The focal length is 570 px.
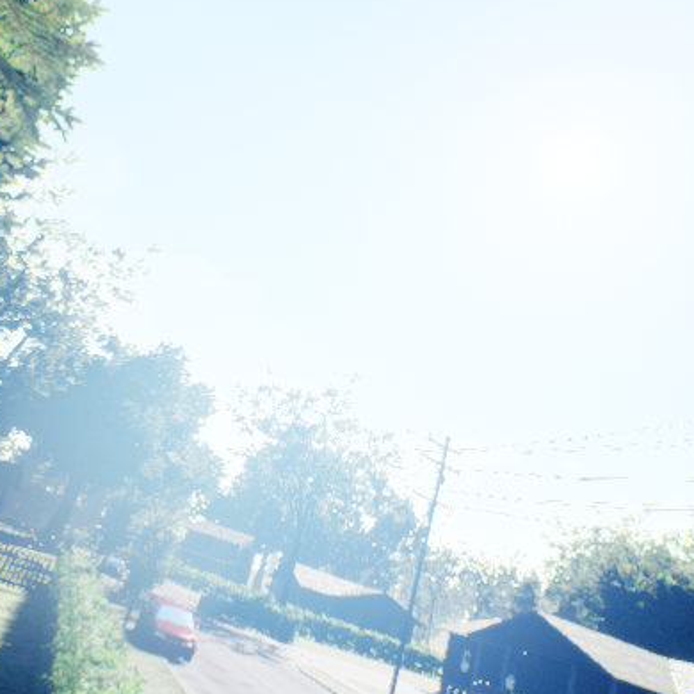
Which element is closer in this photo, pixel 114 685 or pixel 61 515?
pixel 114 685

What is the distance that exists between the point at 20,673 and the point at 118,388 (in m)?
58.3

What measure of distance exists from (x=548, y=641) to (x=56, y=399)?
51186 mm

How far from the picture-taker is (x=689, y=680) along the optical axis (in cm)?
3161

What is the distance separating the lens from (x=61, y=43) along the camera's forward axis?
572 centimetres

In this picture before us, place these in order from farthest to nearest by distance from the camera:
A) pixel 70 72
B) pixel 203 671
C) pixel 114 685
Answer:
pixel 203 671
pixel 70 72
pixel 114 685

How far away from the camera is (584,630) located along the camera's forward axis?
33367 millimetres

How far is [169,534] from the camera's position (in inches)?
999

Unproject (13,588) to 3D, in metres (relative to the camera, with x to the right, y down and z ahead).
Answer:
(-15.02, 10.82, 24.38)

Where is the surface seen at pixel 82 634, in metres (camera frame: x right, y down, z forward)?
(-4.87, 5.26, 10.01)

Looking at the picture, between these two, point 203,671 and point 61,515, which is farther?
point 61,515

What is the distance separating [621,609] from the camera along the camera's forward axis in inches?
2434

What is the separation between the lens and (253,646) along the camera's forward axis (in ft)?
107

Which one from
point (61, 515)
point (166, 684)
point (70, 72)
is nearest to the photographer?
point (70, 72)

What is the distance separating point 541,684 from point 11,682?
3529cm

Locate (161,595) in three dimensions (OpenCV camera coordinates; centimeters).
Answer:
(-1580, 2091, 4648)

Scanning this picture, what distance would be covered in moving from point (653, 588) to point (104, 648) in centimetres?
6302

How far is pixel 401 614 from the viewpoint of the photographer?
67.4 meters

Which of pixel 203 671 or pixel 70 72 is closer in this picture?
pixel 70 72

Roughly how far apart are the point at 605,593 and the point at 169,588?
155 ft

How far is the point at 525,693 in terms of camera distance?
124 ft

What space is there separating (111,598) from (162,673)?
1699 centimetres

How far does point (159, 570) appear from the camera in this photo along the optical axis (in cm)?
2400
